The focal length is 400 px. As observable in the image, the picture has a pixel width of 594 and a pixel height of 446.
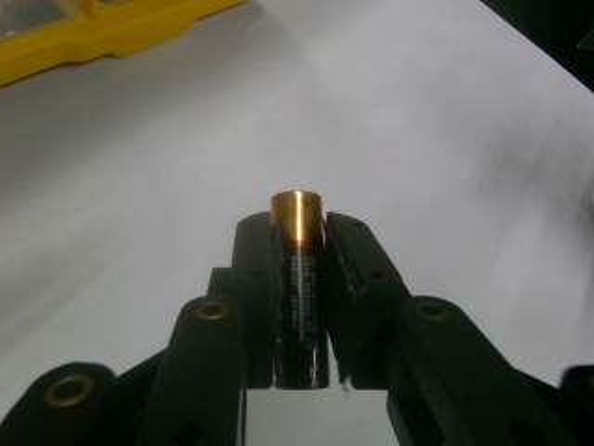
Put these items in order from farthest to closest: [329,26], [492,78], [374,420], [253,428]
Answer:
[492,78]
[329,26]
[374,420]
[253,428]

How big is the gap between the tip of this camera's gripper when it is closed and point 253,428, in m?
0.102

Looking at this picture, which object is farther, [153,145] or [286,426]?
[153,145]

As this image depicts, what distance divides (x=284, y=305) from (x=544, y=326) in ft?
0.779

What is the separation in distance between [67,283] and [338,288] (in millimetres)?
135

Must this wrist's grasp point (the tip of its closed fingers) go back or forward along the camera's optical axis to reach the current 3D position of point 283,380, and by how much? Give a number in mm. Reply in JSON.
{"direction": "back", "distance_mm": 29}

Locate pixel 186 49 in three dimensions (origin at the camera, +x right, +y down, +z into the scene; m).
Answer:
(-0.071, -0.111, 0.250)

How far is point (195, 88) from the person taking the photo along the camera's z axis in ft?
0.784

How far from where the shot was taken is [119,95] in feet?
0.708

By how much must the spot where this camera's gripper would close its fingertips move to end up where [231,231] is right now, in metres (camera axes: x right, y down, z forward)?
(-0.034, -0.002, 0.094)

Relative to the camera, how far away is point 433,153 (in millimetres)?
295

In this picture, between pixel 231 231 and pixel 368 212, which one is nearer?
pixel 231 231

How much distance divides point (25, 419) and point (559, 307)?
30.5cm

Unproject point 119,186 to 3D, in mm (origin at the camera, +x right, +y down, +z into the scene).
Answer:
(-89, -18, 193)

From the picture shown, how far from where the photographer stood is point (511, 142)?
336 millimetres

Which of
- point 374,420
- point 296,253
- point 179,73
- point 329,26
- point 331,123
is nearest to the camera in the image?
point 296,253

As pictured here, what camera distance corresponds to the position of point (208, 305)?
0.231 ft

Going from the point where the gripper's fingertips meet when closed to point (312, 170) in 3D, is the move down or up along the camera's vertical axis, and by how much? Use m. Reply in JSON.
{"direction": "up", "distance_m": 0.039}

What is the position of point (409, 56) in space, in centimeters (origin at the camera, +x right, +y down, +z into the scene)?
(9.1, -13.6, 33.7)

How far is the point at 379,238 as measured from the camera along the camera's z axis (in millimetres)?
243

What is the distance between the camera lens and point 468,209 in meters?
0.283

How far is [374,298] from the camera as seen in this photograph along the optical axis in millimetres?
75

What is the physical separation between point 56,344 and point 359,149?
20.4 cm

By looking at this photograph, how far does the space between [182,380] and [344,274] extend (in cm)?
3.9

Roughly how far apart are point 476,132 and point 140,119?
25.0 cm

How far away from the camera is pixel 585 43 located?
24.7 cm

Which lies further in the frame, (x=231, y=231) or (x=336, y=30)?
(x=336, y=30)
